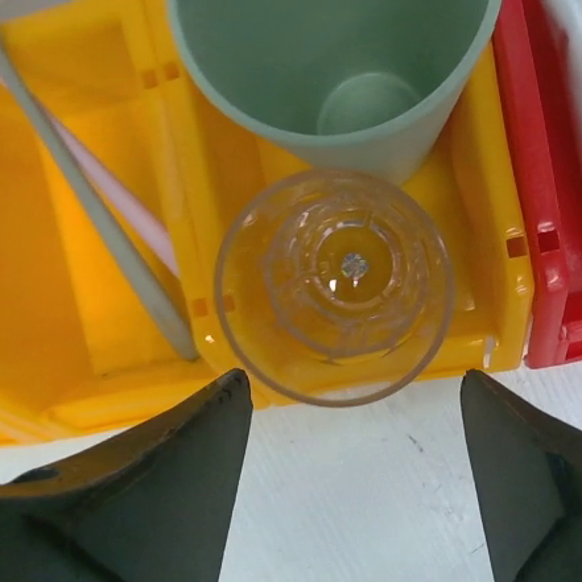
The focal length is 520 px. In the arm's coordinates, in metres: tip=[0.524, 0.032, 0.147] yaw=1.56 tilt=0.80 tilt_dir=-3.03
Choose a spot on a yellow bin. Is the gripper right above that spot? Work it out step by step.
Yellow bin: at (52, 353)
Spot straight below the gripper: (379, 344)
Error right in the image ~ -0.169 m
Error up in the image ~ -0.010 m
Image right, in the arm's axes = (cos(yaw), sin(yaw)) = (cos(1.56), sin(1.56)) = (0.011, 1.000)
Image up, in the arm's axes = (-sin(yaw), cos(yaw)) = (-1.000, 0.011)
Move = error right * image right + error up * image up = -0.169 * (0.011, 1.000) + (-0.010) * (-1.000, 0.011) = (0.008, -0.169) m
Target = tip + move = (0.524, 0.032) + (0.008, -0.169) = (0.532, -0.137) m
Length of the move = sqrt(0.008**2 + (-0.169)**2) = 0.169 m
Lined up (within 0.02 m)? 0.169 >= 0.02, so no
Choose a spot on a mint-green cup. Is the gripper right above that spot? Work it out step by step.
Mint-green cup: at (351, 85)
Spot straight below the gripper: (379, 344)
Error right in the image ~ -0.017 m
Error up in the image ~ 0.123 m
Image right, in the arm's axes = (cos(yaw), sin(yaw)) = (cos(1.56), sin(1.56)) = (0.011, 1.000)
Image up, in the arm's axes = (-sin(yaw), cos(yaw)) = (-1.000, 0.011)
Move = error right * image right + error up * image up = -0.017 * (0.011, 1.000) + 0.123 * (-1.000, 0.011) = (-0.123, -0.016) m
Target = tip + move = (0.524, 0.032) + (-0.123, -0.016) = (0.401, 0.016) m
Length of the move = sqrt((-0.123)**2 + (-0.016)**2) = 0.124 m
Lined up (within 0.02 m)? 0.124 >= 0.02, so no
